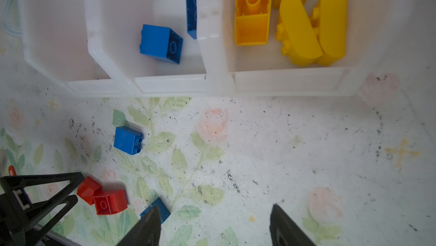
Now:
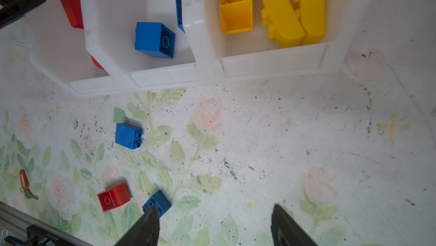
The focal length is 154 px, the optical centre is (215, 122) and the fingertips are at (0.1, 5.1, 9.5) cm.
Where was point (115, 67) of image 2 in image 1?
[118, 71]
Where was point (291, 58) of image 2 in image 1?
[306, 79]
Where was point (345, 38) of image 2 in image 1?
[366, 65]
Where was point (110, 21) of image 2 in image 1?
[115, 23]
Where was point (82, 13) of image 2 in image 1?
[85, 12]
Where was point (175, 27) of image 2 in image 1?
[183, 32]
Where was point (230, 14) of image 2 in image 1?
[245, 26]
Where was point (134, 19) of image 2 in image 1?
[139, 21]
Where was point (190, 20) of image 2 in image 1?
[206, 33]
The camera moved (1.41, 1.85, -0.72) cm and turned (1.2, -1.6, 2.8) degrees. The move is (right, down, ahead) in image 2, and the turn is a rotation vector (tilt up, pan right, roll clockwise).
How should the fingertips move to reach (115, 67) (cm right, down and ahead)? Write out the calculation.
Match in image 1: (118, 71)
Lens distortion: small
With the camera's turn undone = (118, 71) rotated by (-1.2, 1.6, -2.8) degrees = (122, 80)
Shift in y = 80 - 67 = 13 px
Pixels from centre = 80 - 122 = -42 px
Depth = (focal length · move down - pixels from centre · move ahead) / shift = (154 · 1.85 - (-42) · (-0.72)) / 13 = (284.9 - 30.24) / 13 = 254.66 / 13 = 19.6 cm
Right of the camera ≈ -12.8 cm
Down from the camera ≈ -6.6 cm
From the fingertips = (right, down, depth) - fingertips = (-12.8, -6.6, 19.6) - (0.1, 5.1, 9.5) = (-12.9, -11.7, 10.1) cm
Between the fingers? no
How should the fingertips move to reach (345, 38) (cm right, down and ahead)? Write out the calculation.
Match in image 1: (366, 65)
Lens distortion: small
With the camera's turn undone = (366, 65) rotated by (-1.2, 1.6, -2.8) degrees = (370, 60)
Shift in x = 370 - 345 = 25 px
Pixels from centre = 370 - 215 = 155 px
Depth = (focal length · move right - pixels from centre · move ahead) / shift = (154 · 1.41 - 155 · (-0.72)) / 25 = (217.14 - (-111.6)) / 25 = 328.74 / 25 = 13.1 cm
Right of the camera ≈ 11.1 cm
Down from the camera ≈ -6.7 cm
From the fingertips = (right, down, depth) - fingertips = (11.1, -6.7, 13.1) - (0.1, 5.1, 9.5) = (11.0, -11.8, 3.6) cm
Between the fingers? no
